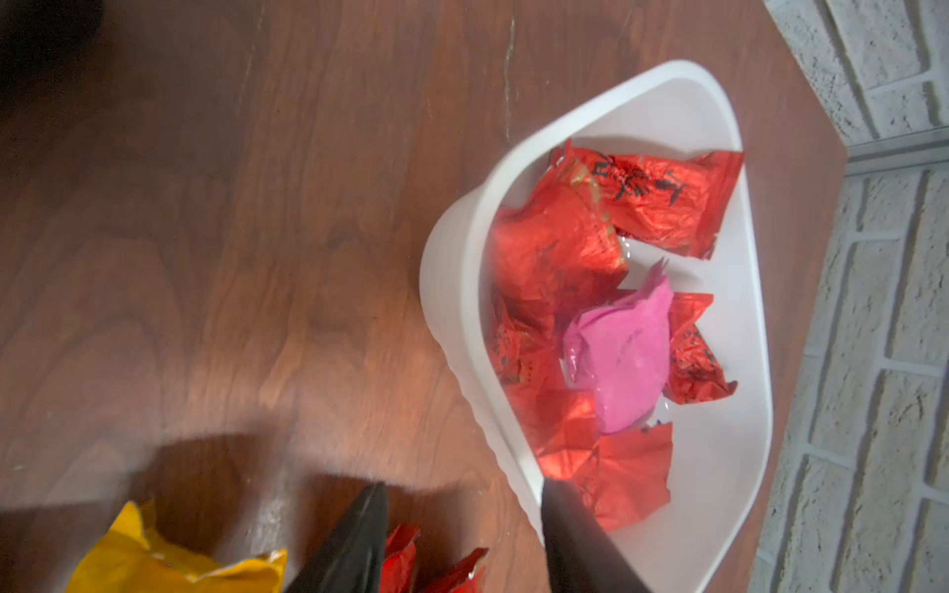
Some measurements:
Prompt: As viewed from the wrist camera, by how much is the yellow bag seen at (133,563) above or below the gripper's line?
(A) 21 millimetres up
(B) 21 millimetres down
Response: B

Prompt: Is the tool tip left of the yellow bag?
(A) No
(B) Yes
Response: A

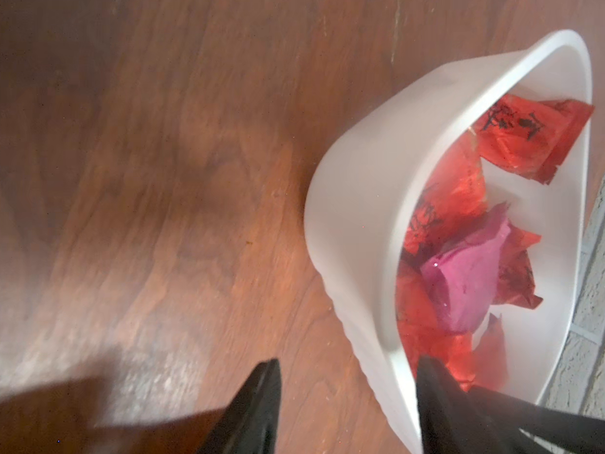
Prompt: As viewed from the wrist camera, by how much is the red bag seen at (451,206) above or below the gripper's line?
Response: 4 millimetres up

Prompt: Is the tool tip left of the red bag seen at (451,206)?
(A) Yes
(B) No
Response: A

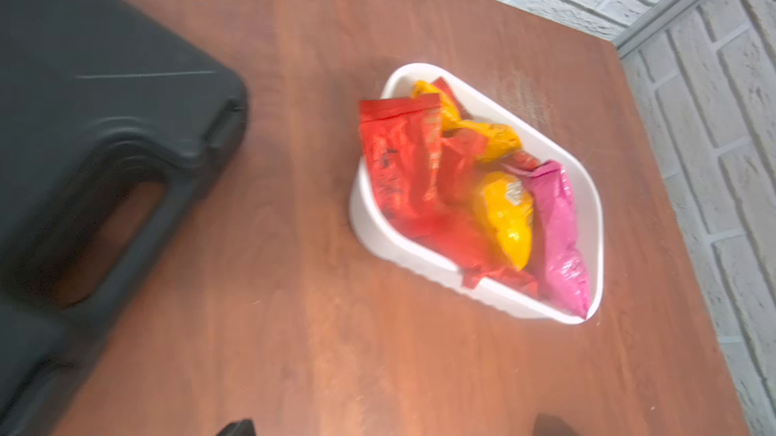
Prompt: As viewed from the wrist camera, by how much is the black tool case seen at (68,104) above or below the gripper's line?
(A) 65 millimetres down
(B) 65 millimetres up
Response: B

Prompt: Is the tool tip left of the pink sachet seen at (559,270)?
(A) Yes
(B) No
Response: A

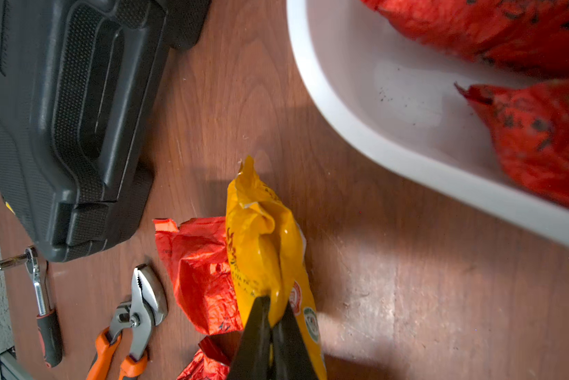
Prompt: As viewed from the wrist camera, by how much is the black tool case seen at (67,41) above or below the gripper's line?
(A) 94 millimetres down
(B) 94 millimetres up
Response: B

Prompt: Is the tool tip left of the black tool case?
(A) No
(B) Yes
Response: A

